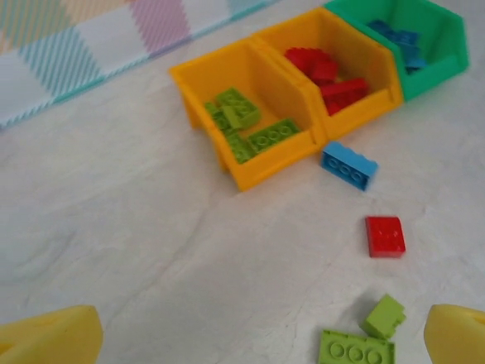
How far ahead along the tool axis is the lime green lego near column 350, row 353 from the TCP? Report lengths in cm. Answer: That'd be 12.5 cm.
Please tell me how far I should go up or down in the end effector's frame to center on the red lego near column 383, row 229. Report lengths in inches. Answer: Go 4.0 in down.
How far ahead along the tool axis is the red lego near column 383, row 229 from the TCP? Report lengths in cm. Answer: That'd be 21.7 cm.
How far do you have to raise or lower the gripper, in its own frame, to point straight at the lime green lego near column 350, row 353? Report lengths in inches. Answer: Move the gripper 6.7 in down.
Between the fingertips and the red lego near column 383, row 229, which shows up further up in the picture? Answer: The red lego near column 383, row 229 is further up in the picture.
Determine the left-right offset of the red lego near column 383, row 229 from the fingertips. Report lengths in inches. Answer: About 5.0 in right, I think.
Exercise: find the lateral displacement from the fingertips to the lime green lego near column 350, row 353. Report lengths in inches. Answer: Probably 3.1 in right.
